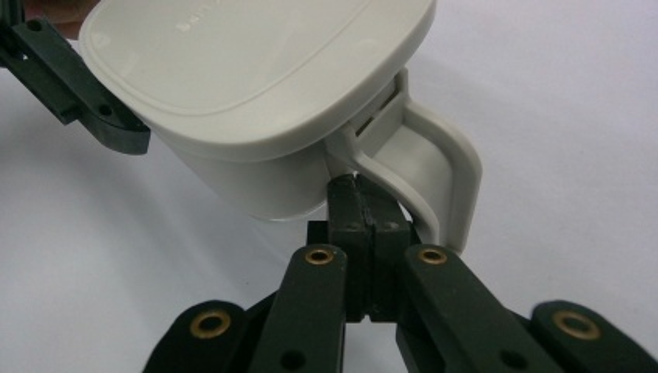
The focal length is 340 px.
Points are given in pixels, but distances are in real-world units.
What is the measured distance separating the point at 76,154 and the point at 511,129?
28.3 cm

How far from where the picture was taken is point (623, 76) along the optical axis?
17.8 cm

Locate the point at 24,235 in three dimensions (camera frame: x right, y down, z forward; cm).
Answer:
(-19.4, 3.1, 21.3)

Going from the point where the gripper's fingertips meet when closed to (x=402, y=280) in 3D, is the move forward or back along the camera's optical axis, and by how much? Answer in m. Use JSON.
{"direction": "back", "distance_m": 0.039}

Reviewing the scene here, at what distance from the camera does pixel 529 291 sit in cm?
14.0

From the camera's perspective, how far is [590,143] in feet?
0.54

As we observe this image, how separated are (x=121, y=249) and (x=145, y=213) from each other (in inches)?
0.92

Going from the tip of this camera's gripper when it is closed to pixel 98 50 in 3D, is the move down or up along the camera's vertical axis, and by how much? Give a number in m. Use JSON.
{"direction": "up", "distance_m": 0.045}

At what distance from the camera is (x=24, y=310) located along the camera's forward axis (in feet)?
0.61

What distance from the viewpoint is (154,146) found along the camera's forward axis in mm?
226

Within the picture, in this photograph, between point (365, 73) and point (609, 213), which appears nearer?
point (365, 73)

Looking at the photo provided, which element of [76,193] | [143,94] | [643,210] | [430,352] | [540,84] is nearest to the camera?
[430,352]

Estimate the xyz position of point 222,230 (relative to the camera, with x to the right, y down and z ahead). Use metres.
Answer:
(-0.058, 0.024, 0.185)

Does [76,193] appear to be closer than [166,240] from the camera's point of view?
No

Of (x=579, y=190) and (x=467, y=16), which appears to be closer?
(x=579, y=190)

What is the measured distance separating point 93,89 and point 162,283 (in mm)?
100

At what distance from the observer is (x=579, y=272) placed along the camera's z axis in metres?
0.14

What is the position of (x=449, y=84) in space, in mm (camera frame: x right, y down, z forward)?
(72, -60, 200)

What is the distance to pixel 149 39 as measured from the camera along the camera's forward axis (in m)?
0.10

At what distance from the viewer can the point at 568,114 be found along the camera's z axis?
0.17 meters

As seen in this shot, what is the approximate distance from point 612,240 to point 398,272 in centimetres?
12.4

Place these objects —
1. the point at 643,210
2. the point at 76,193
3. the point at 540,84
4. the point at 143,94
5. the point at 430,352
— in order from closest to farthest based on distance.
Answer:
the point at 430,352, the point at 143,94, the point at 643,210, the point at 540,84, the point at 76,193

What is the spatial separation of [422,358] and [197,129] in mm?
70

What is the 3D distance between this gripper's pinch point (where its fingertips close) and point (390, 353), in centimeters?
7.1

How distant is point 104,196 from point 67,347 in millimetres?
88

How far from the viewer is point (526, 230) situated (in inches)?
5.96

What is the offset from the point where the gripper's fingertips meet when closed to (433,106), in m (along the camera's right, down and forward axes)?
(0.052, -0.052, 0.082)
